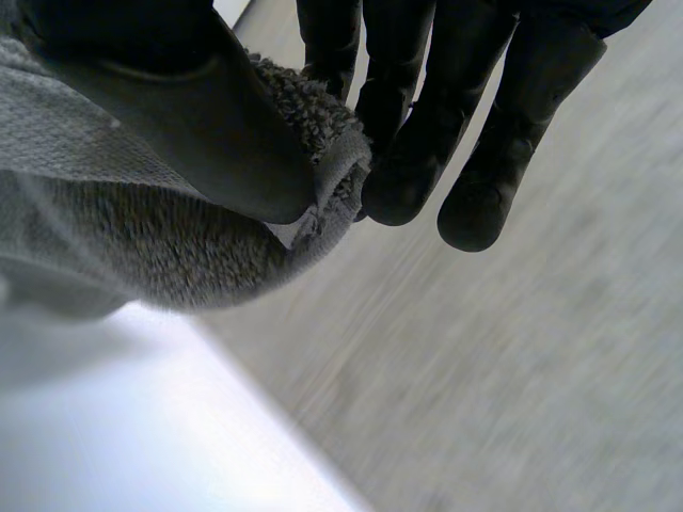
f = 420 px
From the lens, the spot at pixel <602, 212> is about 19.6 inches away.
From the lens, the spot at pixel <621, 196> is about 19.3 inches away.
Taking depth into account, the spot at pixel <621, 196> and the spot at pixel <574, 250> are 3.2 inches apart.
Along the camera's viewing axis, the spot at pixel <475, 384> is 20.5 inches out.
Of the spot at pixel <392, 306> and the spot at pixel <574, 250>, the camera is closer to the spot at pixel <574, 250>.
